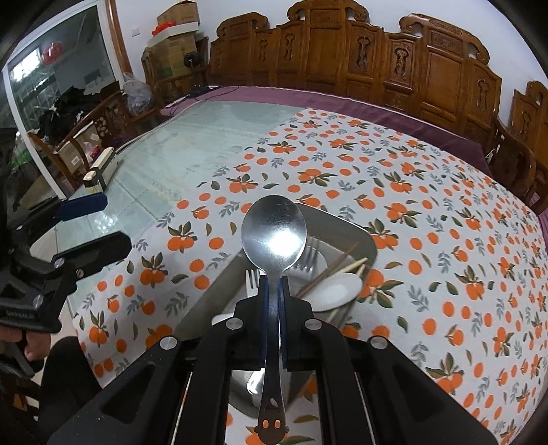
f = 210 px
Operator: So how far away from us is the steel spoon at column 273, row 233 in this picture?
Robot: 0.137 metres
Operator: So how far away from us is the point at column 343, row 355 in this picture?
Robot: 0.061 metres
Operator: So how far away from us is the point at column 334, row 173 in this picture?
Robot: 0.358 metres
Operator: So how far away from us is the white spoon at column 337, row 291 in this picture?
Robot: 0.191 metres
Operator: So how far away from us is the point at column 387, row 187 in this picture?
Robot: 0.324 metres
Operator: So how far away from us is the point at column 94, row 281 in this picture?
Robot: 0.261 metres
